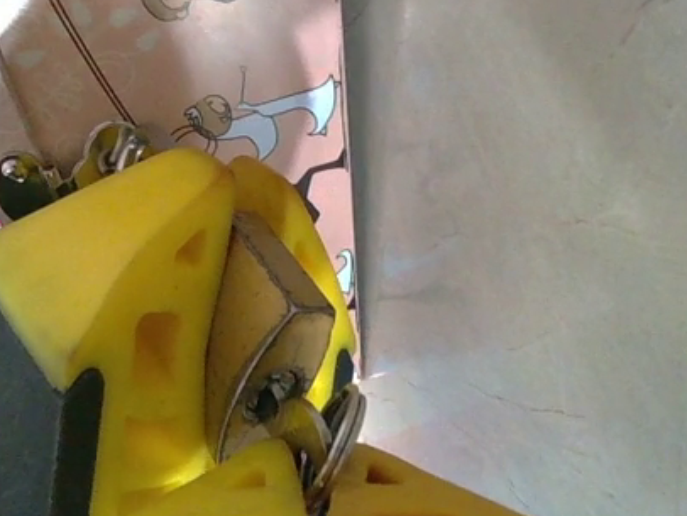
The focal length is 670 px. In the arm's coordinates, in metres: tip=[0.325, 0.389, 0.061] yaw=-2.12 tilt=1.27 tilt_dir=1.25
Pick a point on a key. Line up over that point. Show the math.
Key: at (307, 427)
Where the gripper would land: (315, 483)
Gap right in the picture ≈ -0.003 m
Gap up in the picture ≈ 0.009 m
Picture right, in the arm's axes = (cos(yaw), sin(yaw)) = (cos(-2.12), sin(-2.12)) = (-0.522, -0.853)
Picture up, in the arm's axes = (-sin(yaw), cos(yaw)) = (0.853, -0.522)
Move = gap right × picture right + gap up × picture up = -0.003 × (-0.522, -0.853) + 0.009 × (0.853, -0.522) = (0.009, -0.002) m
Goal = tip + move = (0.325, 0.389) + (0.009, -0.002) = (0.334, 0.387) m
Length of the move = √(0.009² + (-0.002)²) = 0.009 m
Lined up before moving (within 0.02 m)? 0.009 < 0.02, so yes
